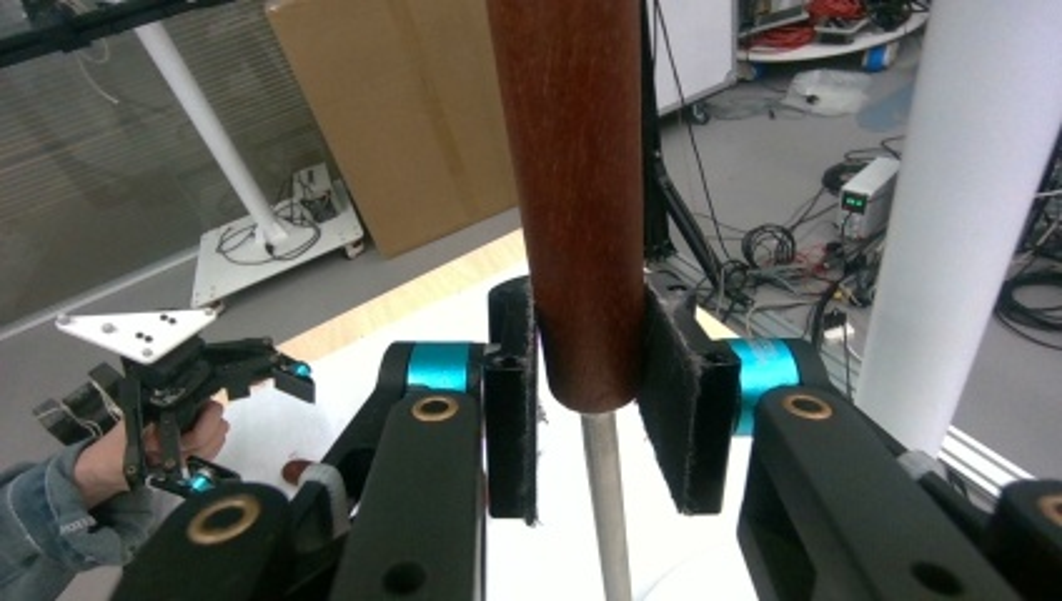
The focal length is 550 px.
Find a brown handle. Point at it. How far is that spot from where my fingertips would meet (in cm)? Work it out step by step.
Where the fingertips would meet: at (574, 330), depth ≈ 11.2 cm
Brown handle: at (564, 41), depth ≈ 6.8 cm
Ahead = object depth - fingertip depth = 6.8 - 11.2 = -4.4 cm
Right of the fingertips ≈ -0.5 cm
Down from the fingertips ≈ -3.9 cm
Total distance = sqrt(ahead^2 + right^2 + down^2) = sqrt((-4.4)^2 + (-0.5)^2 + (-3.9)^2) = 5.9 cm
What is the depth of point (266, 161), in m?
2.34
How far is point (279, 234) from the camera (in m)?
2.15
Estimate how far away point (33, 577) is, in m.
0.44
